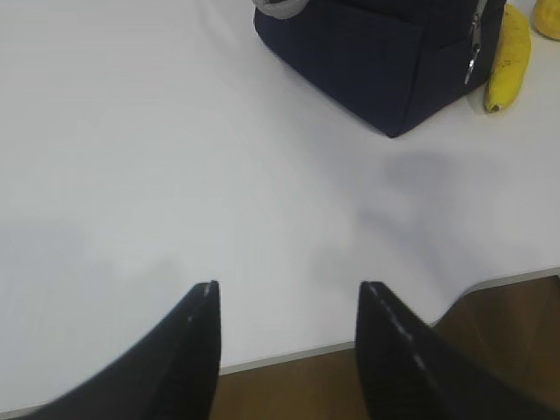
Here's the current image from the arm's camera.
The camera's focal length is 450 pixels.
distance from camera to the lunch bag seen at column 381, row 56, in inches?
Approx. 12.1 in
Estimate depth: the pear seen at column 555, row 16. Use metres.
Approx. 0.403 m
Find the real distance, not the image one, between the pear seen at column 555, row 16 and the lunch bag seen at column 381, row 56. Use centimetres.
Approx. 21.6 cm
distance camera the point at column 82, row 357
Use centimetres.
Approx. 25.4 cm
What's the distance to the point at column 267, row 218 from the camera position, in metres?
Approx. 0.307 m
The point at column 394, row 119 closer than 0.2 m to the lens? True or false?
False
